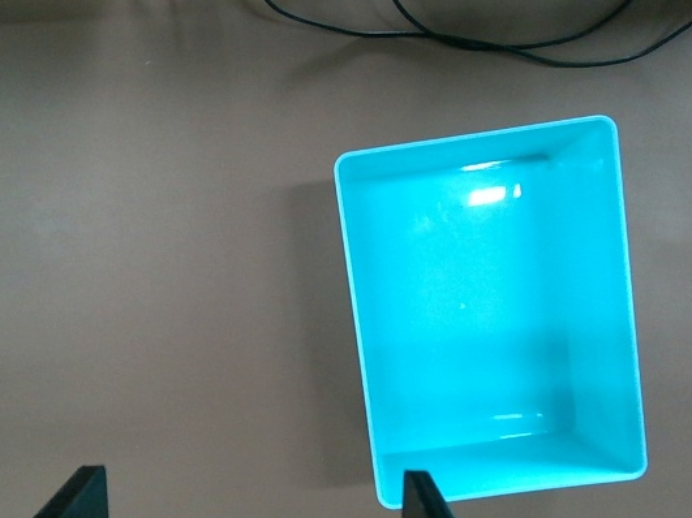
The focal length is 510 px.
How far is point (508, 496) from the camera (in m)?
0.552
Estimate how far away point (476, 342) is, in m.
0.541
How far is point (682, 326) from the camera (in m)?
0.533
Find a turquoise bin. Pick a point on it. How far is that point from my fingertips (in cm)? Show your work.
Where the fingertips would meet: pixel (259, 480), depth ≈ 16.4 cm
Turquoise bin: pixel (488, 242), depth ≈ 53.3 cm
Ahead = object depth - fingertip depth = 53.3 - 16.4 = 36.9 cm
Right of the fingertips ≈ 21.8 cm
Down from the fingertips ≈ -11.8 cm
Straight-line distance = sqrt(ahead^2 + right^2 + down^2) = sqrt(36.9^2 + 21.8^2 + (-11.8)^2) = 44.5 cm
